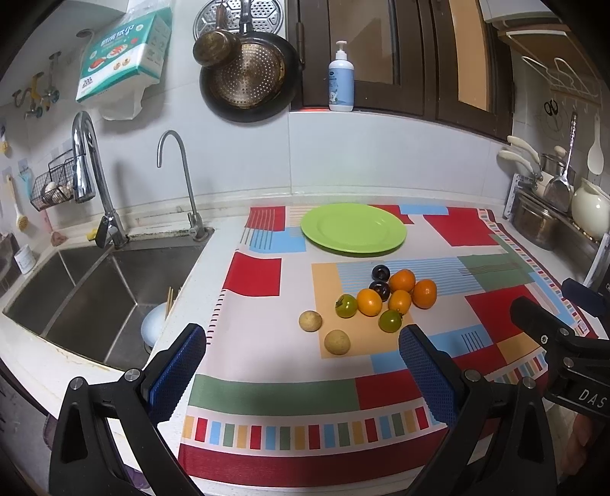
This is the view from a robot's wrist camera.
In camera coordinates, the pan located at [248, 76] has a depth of 36 cm.
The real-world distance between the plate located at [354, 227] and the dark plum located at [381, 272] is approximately 17 cm.
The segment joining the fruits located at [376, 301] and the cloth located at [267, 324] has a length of 14 cm.
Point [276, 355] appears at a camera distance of 25 cm.
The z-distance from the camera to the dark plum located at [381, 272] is 33 cm.
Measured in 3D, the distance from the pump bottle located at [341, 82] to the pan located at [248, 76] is 21 cm.
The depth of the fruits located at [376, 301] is 28 cm.
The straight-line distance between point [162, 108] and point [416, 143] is 64 cm.
